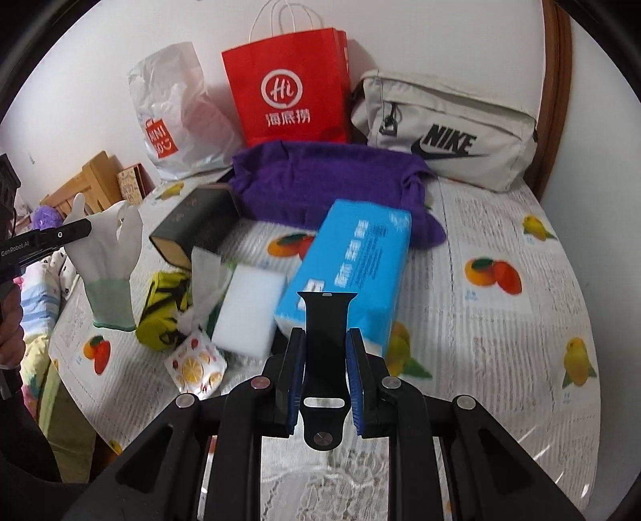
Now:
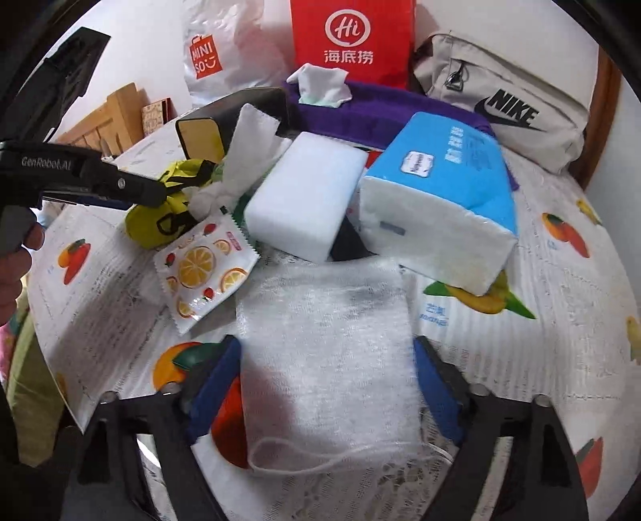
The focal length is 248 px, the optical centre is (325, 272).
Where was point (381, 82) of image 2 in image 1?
[322, 137]
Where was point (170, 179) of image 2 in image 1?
[158, 290]
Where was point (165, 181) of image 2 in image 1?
[154, 293]
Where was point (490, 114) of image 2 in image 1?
[426, 152]
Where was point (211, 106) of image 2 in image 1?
[172, 217]
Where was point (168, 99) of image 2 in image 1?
[139, 165]
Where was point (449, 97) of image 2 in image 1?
[385, 142]
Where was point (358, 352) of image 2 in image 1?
hidden
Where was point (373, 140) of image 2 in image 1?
[307, 225]
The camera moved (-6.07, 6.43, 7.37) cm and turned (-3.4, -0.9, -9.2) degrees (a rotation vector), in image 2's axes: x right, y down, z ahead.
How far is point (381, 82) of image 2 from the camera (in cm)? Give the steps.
Match in image 1: (322, 137)
Lens distortion: too large to triangulate
Depth ~ 35.7 cm
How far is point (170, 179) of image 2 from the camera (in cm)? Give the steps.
Match in image 1: (158, 290)
Lens distortion: too large to triangulate
Depth ~ 19.1 cm
